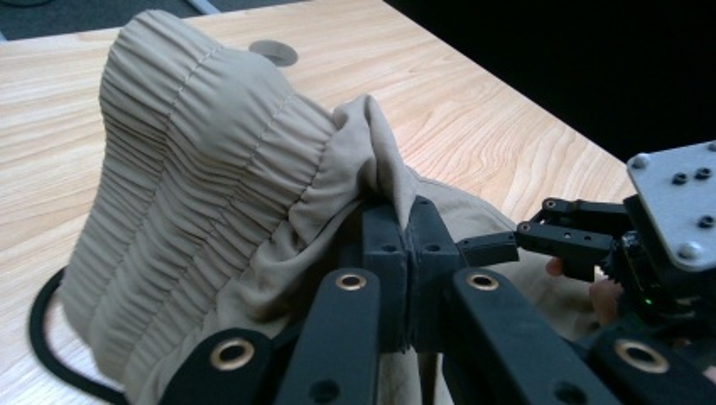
Does the spot at pixel (178, 309) sit beyond the 20 cm mark from the camera?
Answer: no
Answer this for the image: the spot at pixel (541, 272) closer to the camera than the spot at pixel (661, 304)?
Answer: no
Looking at this photo, would you say the spot at pixel (235, 228) is nearer to the camera than the spot at pixel (556, 230)?
Answer: yes
Distance of the spot at pixel (355, 75) from the lens? Give it in cm. Just the number.
Answer: 39.5
